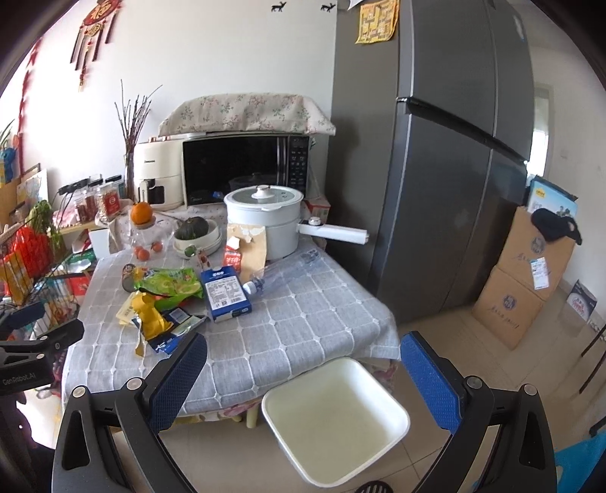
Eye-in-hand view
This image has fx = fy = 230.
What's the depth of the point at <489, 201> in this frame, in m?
about 0.68 m
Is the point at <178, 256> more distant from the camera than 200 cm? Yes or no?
no
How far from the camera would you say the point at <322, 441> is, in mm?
about 438 mm
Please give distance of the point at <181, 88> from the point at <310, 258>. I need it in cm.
about 97 cm
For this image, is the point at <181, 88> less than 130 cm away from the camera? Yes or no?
yes
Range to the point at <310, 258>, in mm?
about 713 mm
